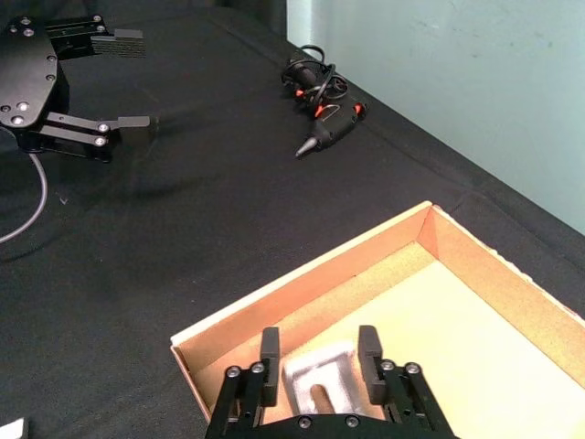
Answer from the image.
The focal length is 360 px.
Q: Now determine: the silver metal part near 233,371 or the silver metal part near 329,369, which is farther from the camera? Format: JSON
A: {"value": "silver metal part near 329,369"}
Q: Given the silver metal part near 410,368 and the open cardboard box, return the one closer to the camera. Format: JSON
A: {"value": "silver metal part"}
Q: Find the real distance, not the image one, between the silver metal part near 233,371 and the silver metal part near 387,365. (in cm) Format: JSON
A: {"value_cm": 5.3}
